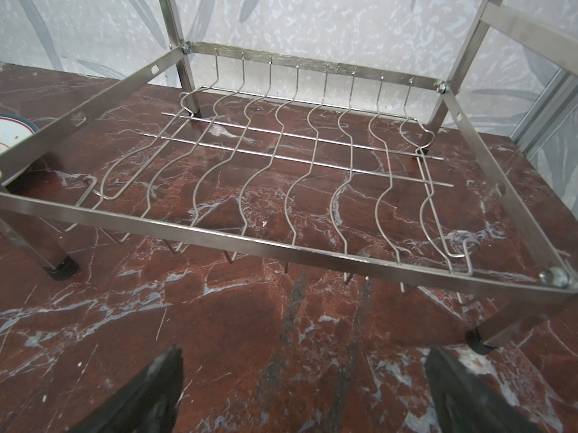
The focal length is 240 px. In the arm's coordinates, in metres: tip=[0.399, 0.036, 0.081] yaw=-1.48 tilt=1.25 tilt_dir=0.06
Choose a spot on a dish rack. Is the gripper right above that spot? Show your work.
Dish rack: pixel (572, 277)
Spot straight below the gripper: (293, 399)
Gap right in the picture ≈ 0.127 m
Gap up in the picture ≈ 0.033 m
Picture right, in the arm's axes = (cos(yaw), sin(yaw)) = (cos(-1.48), sin(-1.48)) = (0.091, -0.996)
Picture up, in the arm's axes = (-sin(yaw), cos(yaw)) = (0.996, 0.091)
Move = gap right × picture right + gap up × picture up = 0.127 × (0.091, -0.996) + 0.033 × (0.996, 0.091) = (0.044, -0.123) m
Target = tip + move = (0.399, 0.036) + (0.044, -0.123) = (0.443, -0.087) m
Length of the move = √(0.044² + (-0.123)²) = 0.131 m
Lined up (within 0.02 m)? 0.131 ≥ 0.02, so no
